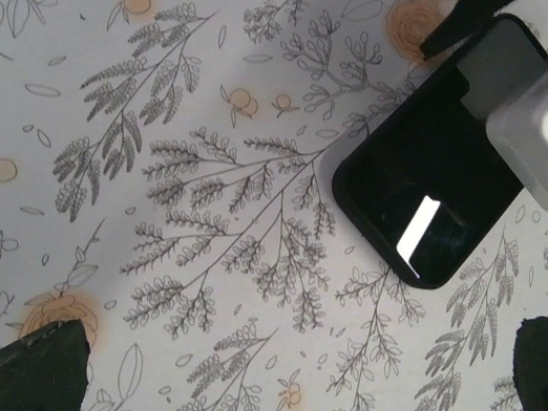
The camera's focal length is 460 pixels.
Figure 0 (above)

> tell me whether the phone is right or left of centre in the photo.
right
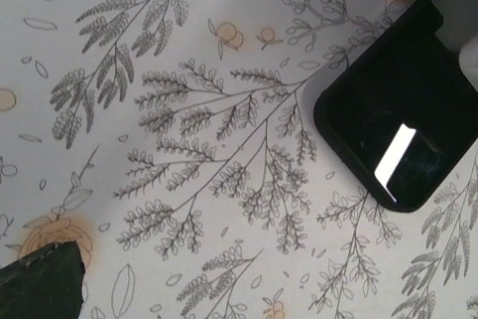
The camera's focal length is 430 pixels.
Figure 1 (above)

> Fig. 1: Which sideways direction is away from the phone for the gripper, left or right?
left
